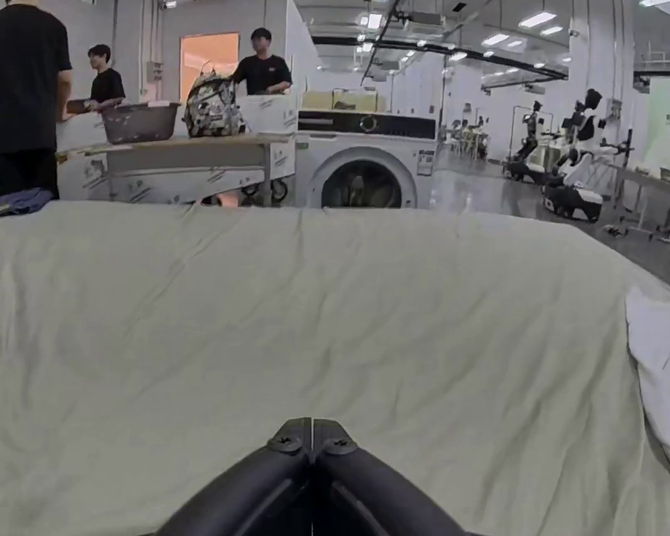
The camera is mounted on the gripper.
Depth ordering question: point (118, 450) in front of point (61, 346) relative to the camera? yes
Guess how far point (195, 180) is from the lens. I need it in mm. around 1487 mm
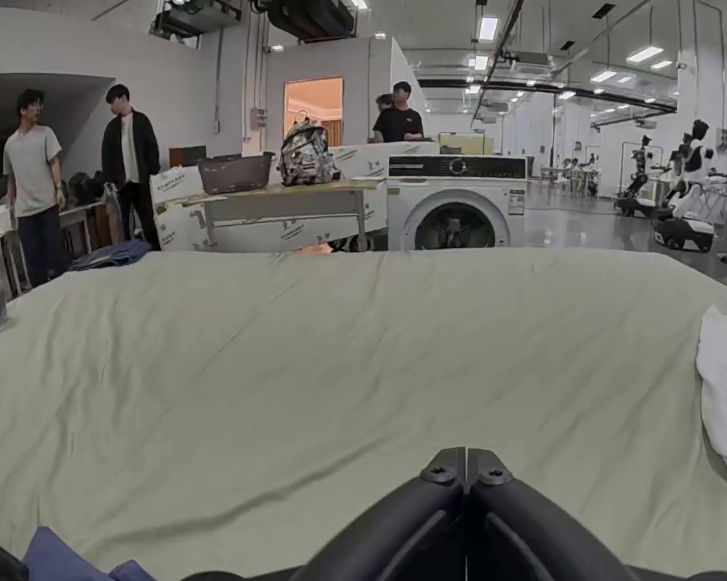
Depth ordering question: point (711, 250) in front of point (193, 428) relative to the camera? no
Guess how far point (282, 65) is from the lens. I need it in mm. around 5954 mm
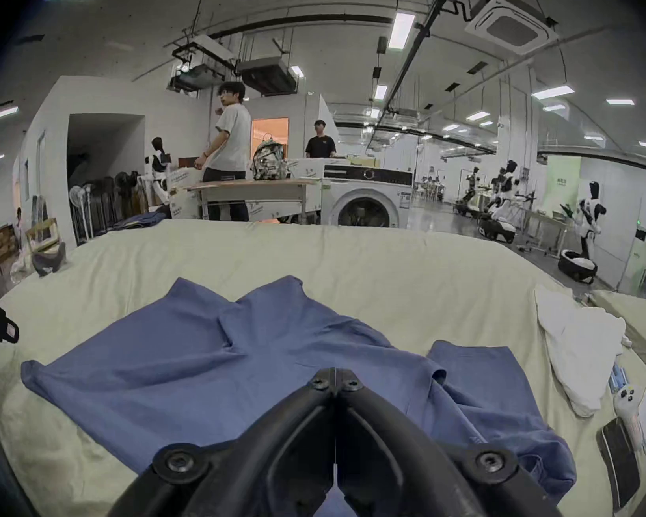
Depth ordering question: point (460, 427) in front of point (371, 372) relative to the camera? yes
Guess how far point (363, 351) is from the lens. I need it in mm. around 273 mm
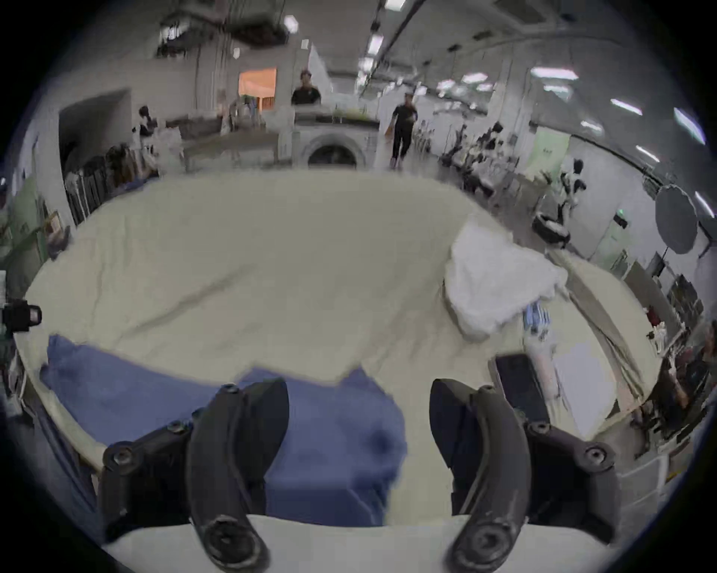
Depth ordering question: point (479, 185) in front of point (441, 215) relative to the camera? no
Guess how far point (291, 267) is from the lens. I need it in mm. around 351 mm
